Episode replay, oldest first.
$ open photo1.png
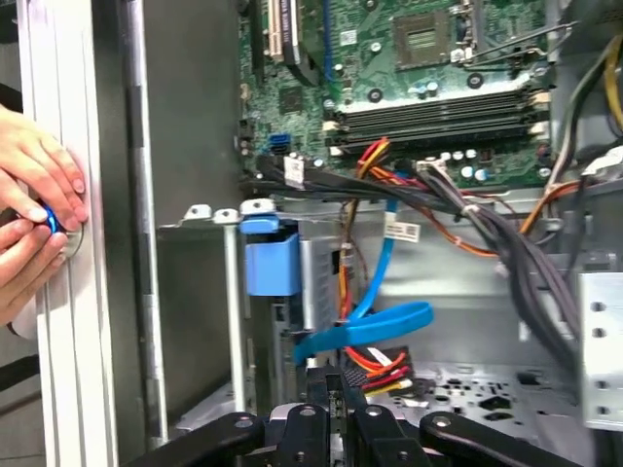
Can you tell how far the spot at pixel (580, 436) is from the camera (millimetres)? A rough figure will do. ~210 mm
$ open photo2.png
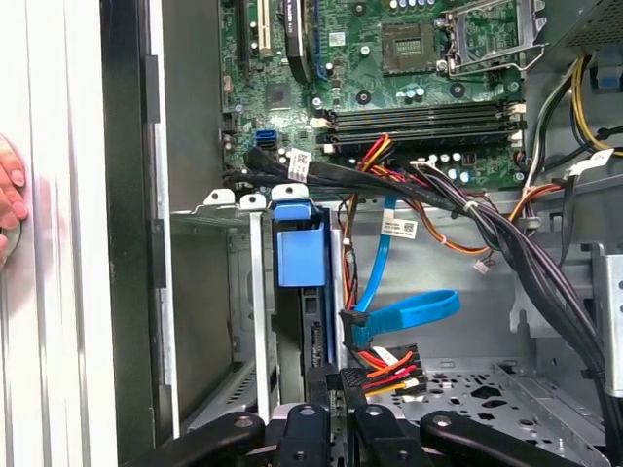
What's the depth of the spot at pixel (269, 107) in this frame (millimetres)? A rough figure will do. ~325 mm
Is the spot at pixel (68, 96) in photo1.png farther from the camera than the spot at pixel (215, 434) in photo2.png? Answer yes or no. Yes
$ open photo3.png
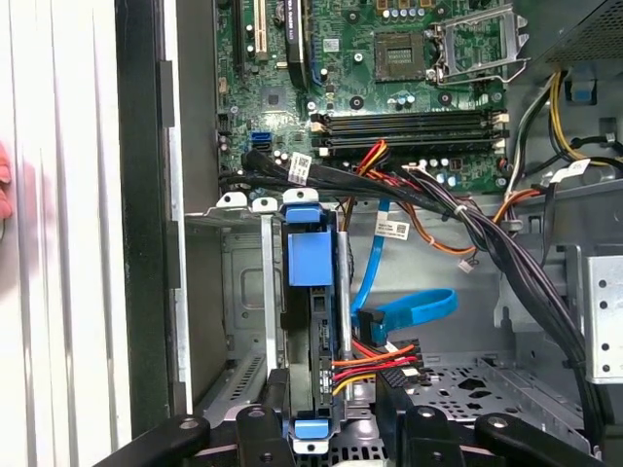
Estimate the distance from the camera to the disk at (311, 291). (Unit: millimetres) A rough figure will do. ~194 mm
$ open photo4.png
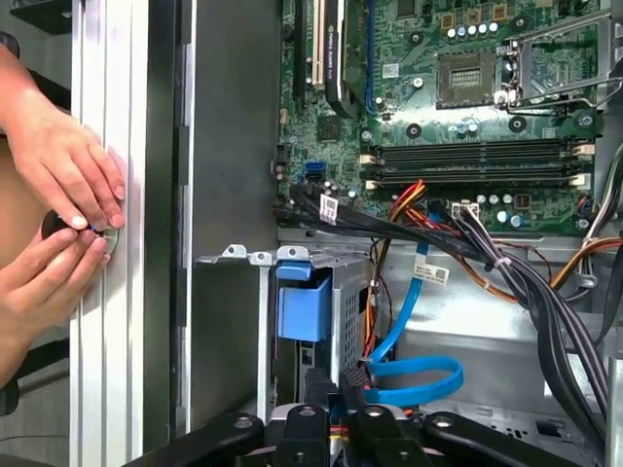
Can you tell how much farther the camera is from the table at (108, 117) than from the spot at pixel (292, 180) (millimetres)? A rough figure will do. ~104 mm
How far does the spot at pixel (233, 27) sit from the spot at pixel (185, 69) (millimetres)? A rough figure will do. ~79 mm
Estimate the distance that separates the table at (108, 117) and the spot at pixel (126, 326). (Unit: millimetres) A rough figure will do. ~246 mm
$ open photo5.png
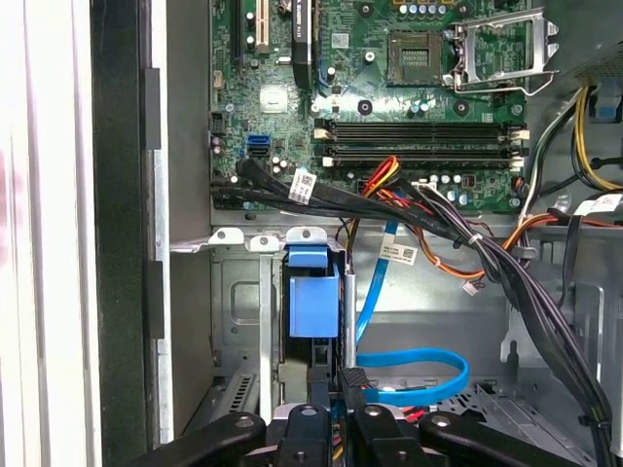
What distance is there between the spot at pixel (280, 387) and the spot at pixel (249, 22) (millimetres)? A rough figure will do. ~259 mm
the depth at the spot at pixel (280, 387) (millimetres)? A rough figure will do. ~173 mm
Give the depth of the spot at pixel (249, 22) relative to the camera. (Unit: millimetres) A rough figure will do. ~289 mm
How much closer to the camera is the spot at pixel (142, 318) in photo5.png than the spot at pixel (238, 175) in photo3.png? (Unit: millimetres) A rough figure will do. 140 mm
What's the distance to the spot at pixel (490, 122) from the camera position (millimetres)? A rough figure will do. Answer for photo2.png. ~302 mm
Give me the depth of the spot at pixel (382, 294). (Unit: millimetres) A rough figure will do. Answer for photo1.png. ~330 mm
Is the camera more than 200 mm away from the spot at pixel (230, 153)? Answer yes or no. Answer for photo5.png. Yes
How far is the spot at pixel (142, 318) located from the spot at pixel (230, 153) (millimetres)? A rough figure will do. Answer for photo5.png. ~179 mm
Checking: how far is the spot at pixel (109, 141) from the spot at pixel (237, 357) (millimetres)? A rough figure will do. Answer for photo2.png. ~220 mm
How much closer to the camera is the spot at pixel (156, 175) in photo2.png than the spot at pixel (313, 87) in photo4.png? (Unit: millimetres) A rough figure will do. 161 mm
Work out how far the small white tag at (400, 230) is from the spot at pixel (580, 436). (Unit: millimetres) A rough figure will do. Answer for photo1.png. ~155 mm
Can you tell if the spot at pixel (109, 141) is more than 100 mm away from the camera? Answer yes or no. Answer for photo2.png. Yes
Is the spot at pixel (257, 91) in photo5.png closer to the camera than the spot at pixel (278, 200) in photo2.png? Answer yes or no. No
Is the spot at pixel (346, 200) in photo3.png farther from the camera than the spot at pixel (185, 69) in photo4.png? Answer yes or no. Yes
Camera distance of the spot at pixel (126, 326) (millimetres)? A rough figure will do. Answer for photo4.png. ~445 mm
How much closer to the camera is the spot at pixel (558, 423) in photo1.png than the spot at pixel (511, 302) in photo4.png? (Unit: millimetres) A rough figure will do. 80 mm
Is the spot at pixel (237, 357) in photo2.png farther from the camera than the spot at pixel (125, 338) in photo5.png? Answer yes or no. Yes
